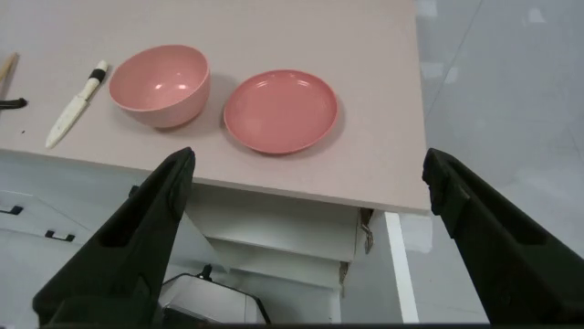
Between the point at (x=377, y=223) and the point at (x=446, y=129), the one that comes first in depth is the point at (x=377, y=223).
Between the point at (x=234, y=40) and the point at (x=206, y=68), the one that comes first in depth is the point at (x=206, y=68).
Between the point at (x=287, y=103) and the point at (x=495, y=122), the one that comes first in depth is the point at (x=287, y=103).
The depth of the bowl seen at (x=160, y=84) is 47.6 centimeters.
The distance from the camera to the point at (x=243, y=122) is 45.5 centimeters.
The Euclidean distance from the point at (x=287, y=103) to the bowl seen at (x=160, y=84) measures 20.8 centimeters.
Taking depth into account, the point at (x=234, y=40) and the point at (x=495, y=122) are 85.5 centimeters apart.
